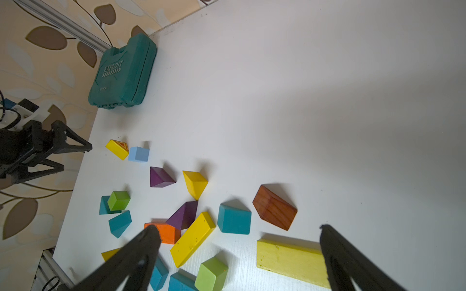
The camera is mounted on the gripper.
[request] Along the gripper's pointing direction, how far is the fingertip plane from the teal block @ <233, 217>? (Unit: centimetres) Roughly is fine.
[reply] Around 10 centimetres
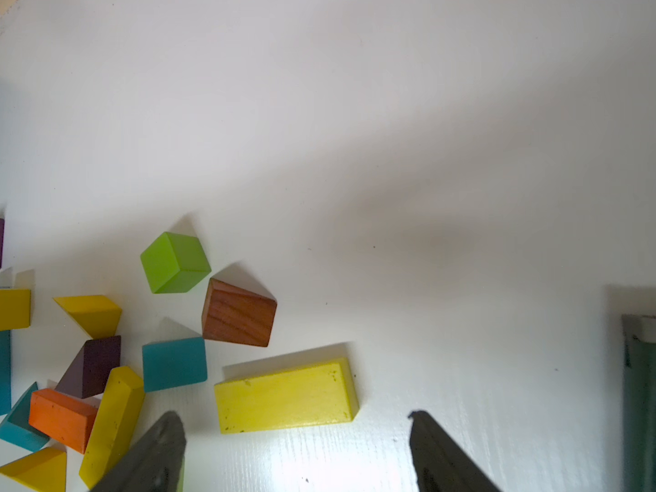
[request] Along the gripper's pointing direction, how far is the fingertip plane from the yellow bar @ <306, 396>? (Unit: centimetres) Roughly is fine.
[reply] Around 6 centimetres
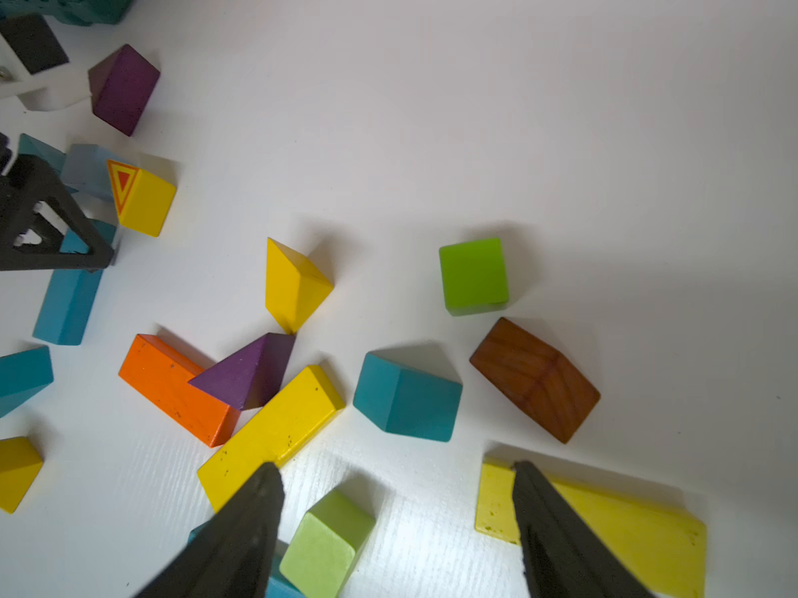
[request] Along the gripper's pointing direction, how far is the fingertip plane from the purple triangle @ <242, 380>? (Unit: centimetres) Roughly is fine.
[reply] Around 8 centimetres
